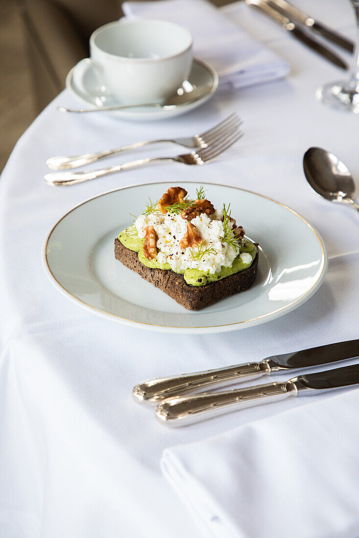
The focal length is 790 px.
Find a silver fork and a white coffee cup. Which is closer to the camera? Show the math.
Silver fork: at (183, 159), depth ≈ 70.8 cm
White coffee cup: at (140, 58), depth ≈ 81.1 cm
Comparison: 70.8 < 81.1
Closer: silver fork
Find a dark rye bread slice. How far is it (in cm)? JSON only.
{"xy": [180, 284], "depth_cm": 54.9}
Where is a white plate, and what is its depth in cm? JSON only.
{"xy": [153, 306], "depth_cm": 55.2}
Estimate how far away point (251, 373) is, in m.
0.51
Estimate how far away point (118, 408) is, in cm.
49.8
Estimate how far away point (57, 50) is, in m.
1.03
